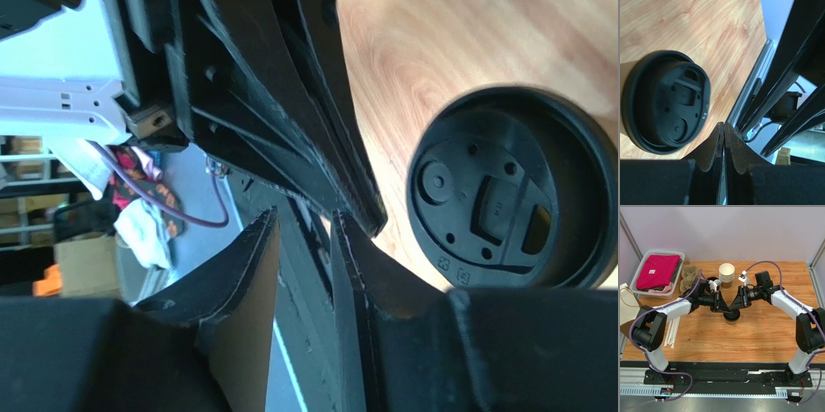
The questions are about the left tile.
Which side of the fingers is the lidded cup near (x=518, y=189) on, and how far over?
8 cm right to line up with the lidded cup near (x=518, y=189).

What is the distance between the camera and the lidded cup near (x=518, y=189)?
15 cm.

